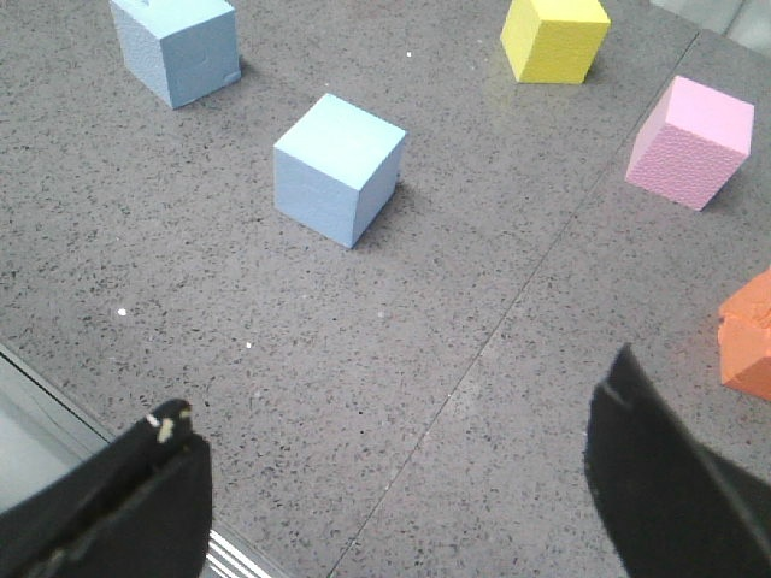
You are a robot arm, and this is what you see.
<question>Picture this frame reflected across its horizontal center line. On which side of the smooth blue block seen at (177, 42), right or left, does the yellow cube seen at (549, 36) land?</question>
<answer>right</answer>
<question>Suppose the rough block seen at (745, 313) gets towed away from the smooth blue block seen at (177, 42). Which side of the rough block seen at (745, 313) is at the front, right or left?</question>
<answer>right</answer>
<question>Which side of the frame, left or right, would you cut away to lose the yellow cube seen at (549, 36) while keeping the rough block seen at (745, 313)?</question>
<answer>left</answer>
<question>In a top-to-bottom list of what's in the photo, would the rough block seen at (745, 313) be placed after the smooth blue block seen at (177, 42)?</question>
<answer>yes</answer>
